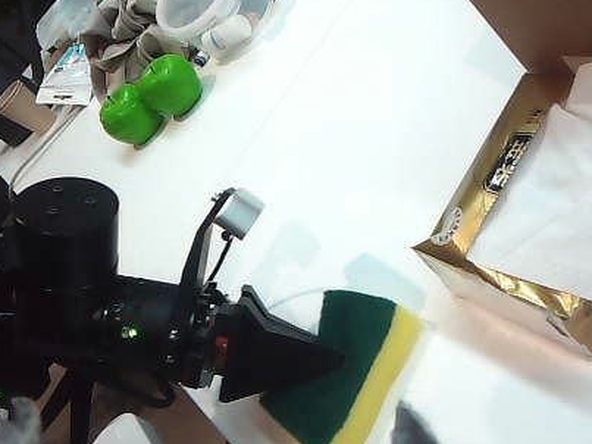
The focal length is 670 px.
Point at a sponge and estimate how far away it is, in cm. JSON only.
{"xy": [357, 378], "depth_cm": 41.8}
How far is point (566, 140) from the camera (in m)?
0.35
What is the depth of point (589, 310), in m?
0.32
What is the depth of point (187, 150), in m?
0.83
